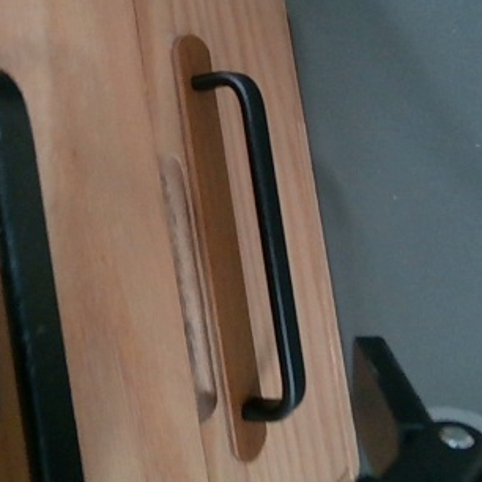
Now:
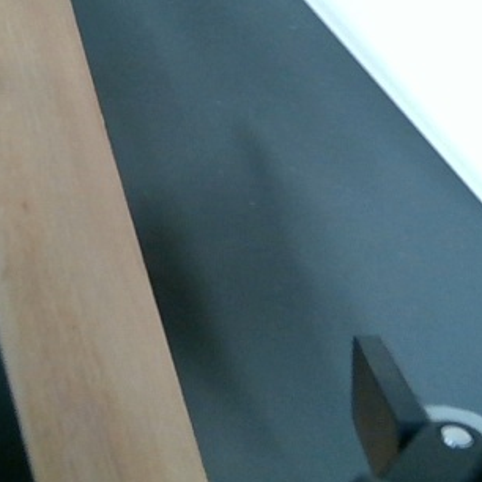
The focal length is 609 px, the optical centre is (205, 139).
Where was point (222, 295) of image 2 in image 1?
[430, 240]
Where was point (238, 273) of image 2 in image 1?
[454, 218]
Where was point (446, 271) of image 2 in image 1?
out of view
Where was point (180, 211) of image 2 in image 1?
[392, 145]
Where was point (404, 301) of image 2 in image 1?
out of view
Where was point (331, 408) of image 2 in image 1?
out of view
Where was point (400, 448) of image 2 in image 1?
on the gripper
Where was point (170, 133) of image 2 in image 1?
[396, 58]
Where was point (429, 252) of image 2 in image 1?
out of view
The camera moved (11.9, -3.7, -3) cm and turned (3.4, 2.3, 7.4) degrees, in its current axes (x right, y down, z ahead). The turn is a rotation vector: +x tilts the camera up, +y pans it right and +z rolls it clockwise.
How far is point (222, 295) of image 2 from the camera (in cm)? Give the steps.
Match in image 1: (430, 240)
Lens distortion: small
Without the rotation = (430, 240) rotated by (-3.4, -2.3, -7.4) degrees = (418, 247)
Disparity in x = 418 - 222 = 196 px
Pixels from centre = 418 - 205 = 213 px
Depth = (focal length · move right - pixels from centre · move ahead) / disparity = (609 · 11.9 - 213 · (-3)) / 196 = (7247.1 - (-639)) / 196 = 7886.1 / 196 = 40.2 cm
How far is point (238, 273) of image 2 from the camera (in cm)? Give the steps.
Match in image 1: (454, 218)
Lens distortion: small
Without the rotation = (454, 218) rotated by (-3.4, -2.3, -7.4) degrees = (438, 222)
Disparity in x = 438 - 238 = 200 px
Pixels from centre = 438 - 205 = 233 px
Depth = (focal length · move right - pixels from centre · move ahead) / disparity = (609 · 11.9 - 233 · (-3)) / 200 = (7247.1 - (-699)) / 200 = 7946.1 / 200 = 39.7 cm
